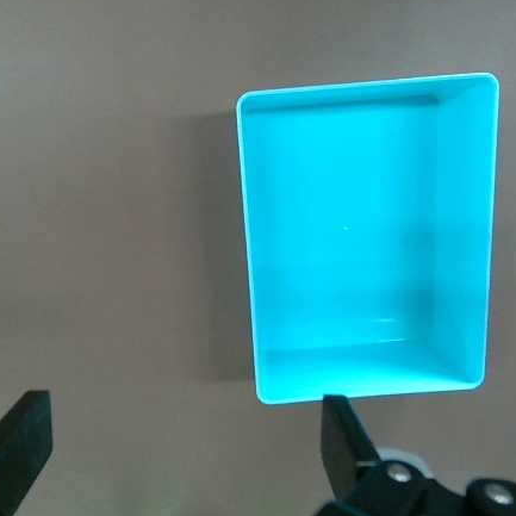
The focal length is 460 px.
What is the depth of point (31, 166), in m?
0.538
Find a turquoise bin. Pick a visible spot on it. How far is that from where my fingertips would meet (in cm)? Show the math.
Where the fingertips would meet: pixel (190, 402), depth ≈ 16.4 cm
Turquoise bin: pixel (480, 232), depth ≈ 46.7 cm
Forward = object depth - fingertip depth = 46.7 - 16.4 = 30.3 cm
Right of the fingertips ≈ 27.6 cm
Down from the fingertips ≈ -6.1 cm
Total distance = √(forward² + right² + down²) = √(30.3² + 27.6² + (-6.1)²) = 41.4 cm
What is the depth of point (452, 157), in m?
0.505
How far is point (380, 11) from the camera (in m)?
0.500
